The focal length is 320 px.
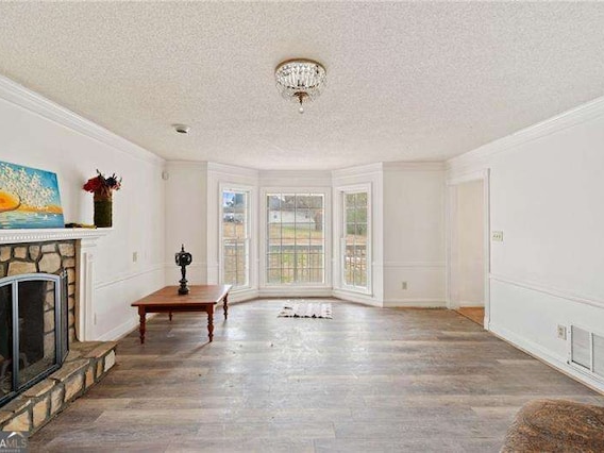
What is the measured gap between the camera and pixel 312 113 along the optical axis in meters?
2.79

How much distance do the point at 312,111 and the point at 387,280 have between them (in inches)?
130

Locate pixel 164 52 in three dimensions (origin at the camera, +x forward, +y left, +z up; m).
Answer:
(1.81, 0.78, 0.99)

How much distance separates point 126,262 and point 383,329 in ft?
10.7

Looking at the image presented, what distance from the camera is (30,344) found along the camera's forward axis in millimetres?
2299

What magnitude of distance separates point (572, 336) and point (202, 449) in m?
3.19

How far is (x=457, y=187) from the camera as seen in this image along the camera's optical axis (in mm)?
4957

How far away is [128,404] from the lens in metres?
2.36

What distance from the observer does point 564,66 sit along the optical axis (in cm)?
197

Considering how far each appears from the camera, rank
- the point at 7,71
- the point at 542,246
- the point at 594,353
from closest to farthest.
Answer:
the point at 7,71, the point at 594,353, the point at 542,246

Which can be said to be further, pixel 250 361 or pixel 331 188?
pixel 331 188

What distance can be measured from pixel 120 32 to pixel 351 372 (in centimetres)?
295

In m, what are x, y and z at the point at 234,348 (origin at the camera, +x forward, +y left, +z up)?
(3.42, 0.72, -1.30)

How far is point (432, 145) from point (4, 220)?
13.6ft

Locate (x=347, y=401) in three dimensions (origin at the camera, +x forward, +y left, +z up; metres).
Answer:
(2.41, -0.34, -1.32)

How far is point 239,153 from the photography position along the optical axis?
4340 mm

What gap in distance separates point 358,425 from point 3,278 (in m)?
2.49

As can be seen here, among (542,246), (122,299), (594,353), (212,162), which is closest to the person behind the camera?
(594,353)

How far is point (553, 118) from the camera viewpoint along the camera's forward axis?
2.93 metres

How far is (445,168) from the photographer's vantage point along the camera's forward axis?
503cm

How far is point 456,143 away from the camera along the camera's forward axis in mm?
3840

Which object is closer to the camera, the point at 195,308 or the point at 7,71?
the point at 7,71

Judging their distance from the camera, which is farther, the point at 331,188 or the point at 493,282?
the point at 331,188
